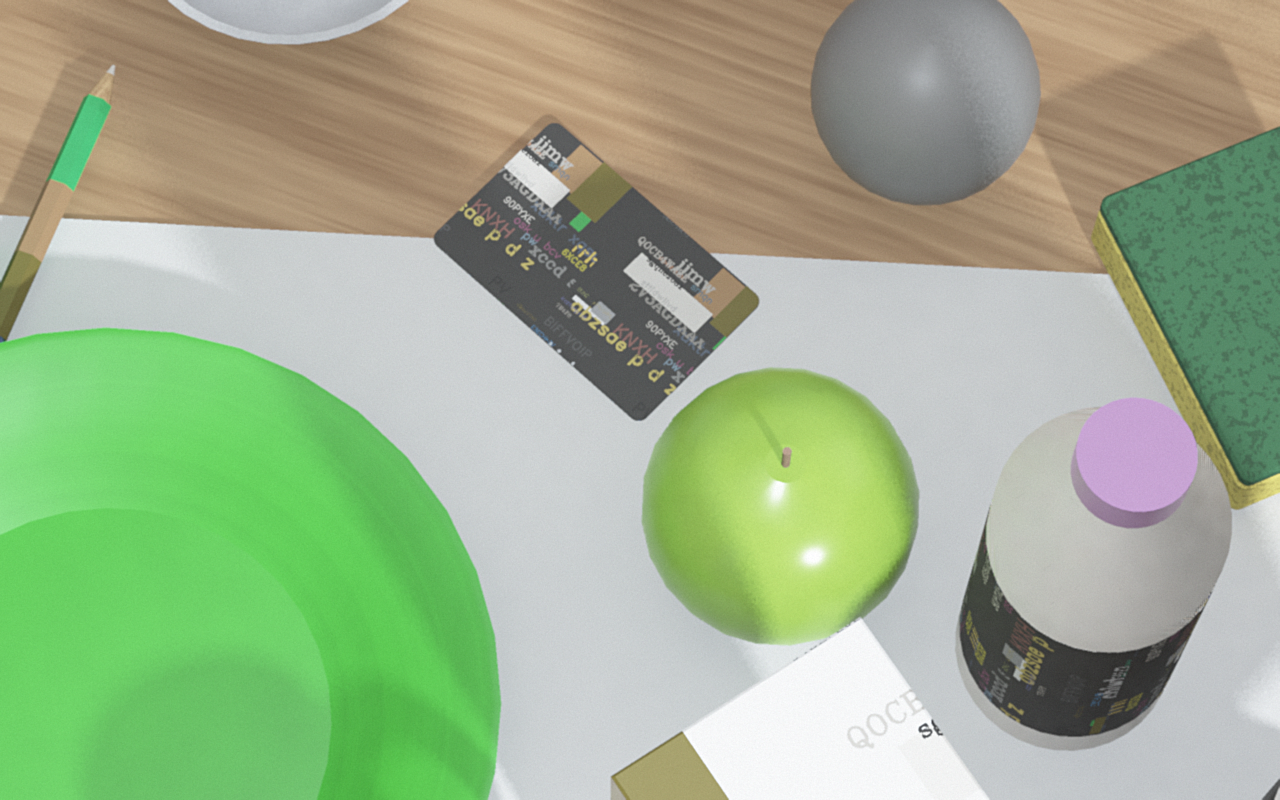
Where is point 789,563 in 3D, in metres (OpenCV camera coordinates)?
(0.041, 0.044, 1.038)

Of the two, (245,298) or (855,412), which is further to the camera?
(245,298)

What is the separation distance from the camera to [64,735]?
3.549 ft

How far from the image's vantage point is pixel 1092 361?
112.8cm

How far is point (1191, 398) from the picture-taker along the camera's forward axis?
1104 mm

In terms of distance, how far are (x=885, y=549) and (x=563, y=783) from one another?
0.116 m

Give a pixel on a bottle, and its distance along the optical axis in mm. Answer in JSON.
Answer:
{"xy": [1091, 574], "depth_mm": 969}

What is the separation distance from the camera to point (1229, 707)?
1.092 metres

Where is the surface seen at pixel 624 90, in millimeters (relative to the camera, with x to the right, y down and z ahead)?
(-5, -94, 1160)

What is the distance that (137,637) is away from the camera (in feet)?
3.583

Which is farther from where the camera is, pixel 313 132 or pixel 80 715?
pixel 313 132

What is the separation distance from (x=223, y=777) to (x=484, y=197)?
19.3 cm

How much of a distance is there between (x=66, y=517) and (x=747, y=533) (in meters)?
0.206

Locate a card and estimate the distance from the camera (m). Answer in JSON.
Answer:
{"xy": [596, 271], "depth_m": 1.136}

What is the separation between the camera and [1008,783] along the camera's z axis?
42.65 inches

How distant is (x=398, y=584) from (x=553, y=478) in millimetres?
59

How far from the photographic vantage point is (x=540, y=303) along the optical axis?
1133mm

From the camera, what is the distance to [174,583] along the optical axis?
1.098 meters
